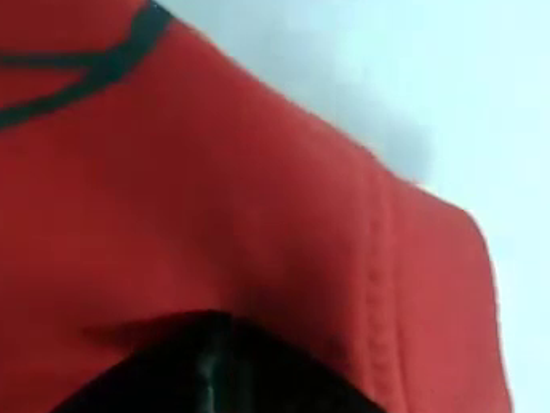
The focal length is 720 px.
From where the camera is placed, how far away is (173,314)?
0.425 feet

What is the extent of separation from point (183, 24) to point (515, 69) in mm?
56

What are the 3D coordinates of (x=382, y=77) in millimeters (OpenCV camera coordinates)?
(18, -22, 122)

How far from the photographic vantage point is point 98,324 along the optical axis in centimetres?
12.8

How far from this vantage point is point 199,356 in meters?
0.118

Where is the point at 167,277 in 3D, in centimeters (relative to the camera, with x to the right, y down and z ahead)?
(-1.9, 1.3, 12.8)

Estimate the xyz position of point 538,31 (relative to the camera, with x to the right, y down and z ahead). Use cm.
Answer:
(4.4, -2.9, 12.2)

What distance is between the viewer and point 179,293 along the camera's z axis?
12.9 centimetres

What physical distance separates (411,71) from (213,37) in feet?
0.110

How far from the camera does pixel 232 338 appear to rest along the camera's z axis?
12.6cm

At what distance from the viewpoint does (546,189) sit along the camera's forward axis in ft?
0.419

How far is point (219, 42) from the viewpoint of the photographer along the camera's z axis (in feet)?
0.390

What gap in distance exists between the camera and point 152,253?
0.127 metres

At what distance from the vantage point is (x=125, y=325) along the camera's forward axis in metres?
0.129
